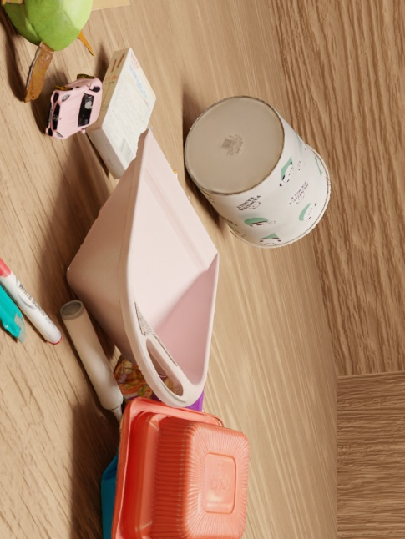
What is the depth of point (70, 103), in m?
0.809
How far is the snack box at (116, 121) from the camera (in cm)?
97.6
